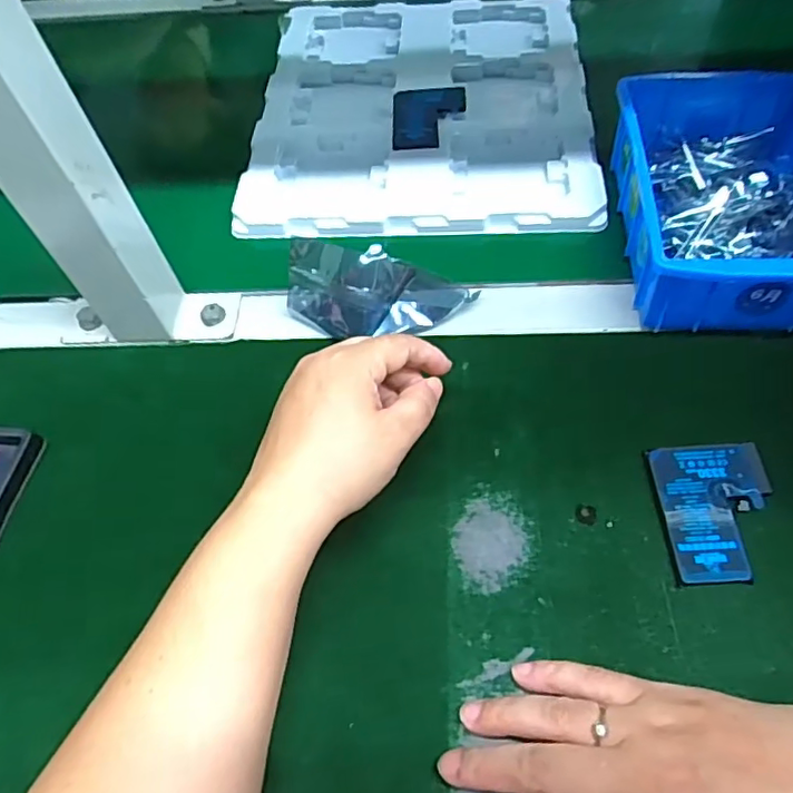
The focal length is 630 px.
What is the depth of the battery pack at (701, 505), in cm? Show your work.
Endpoints: (708, 445), (708, 584)
Physical span ~ 7.4 cm
Apparent span = 584 - 445 = 139 px
Distance = focal length * physical span / apparent span = 630 * 7.4 / 139 = 33.5 cm
